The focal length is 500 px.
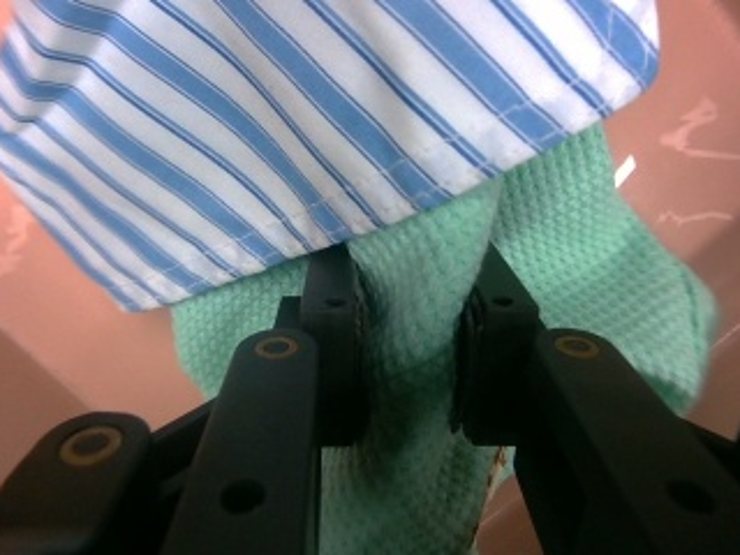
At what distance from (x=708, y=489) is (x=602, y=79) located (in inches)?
2.13

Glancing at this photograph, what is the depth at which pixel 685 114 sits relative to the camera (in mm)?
115

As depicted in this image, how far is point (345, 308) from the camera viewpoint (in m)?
0.08

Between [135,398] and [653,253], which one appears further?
[135,398]

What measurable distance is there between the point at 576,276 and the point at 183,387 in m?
0.10

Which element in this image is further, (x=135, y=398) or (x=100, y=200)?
(x=135, y=398)

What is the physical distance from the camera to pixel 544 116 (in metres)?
0.07

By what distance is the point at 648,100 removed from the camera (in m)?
0.12

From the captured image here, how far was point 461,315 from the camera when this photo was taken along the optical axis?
8.5cm

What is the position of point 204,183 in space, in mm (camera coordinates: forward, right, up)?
(89, -29, 17)

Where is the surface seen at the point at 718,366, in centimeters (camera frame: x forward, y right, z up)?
(13.1, 9.0, -2.3)

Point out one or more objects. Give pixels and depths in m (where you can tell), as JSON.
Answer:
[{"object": "blue-and-white striped cloth", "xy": [313, 114]}, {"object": "green waffle-weave cloth", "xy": [417, 348], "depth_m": 0.085}]

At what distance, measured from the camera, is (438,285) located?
0.08 metres

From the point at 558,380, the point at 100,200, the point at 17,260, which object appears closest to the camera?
the point at 558,380

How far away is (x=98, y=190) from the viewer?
92 mm

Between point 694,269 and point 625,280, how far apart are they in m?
0.04

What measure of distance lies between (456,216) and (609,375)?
3.3cm

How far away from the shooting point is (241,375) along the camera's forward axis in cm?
6.8
